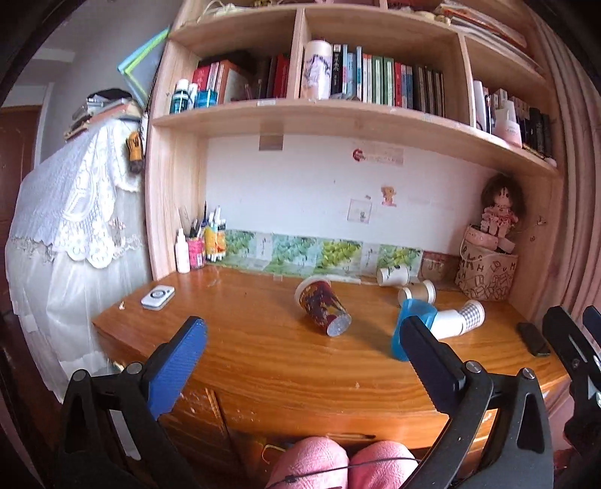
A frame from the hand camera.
### If you stretched a string from the spot at pixel (192, 183) straight to the spot at pixel (133, 91), how long would it be?
14.9 inches

### So how far away from us is the spot at pixel (377, 228) in this picture?
28.3 inches

### what is distance between the spot at pixel (356, 364) and the spot at pixel (377, 228)
18.9 inches

### Ranking the spot at pixel (408, 332) and the spot at pixel (221, 150) by distance from the camera, which comes out farther?
the spot at pixel (221, 150)

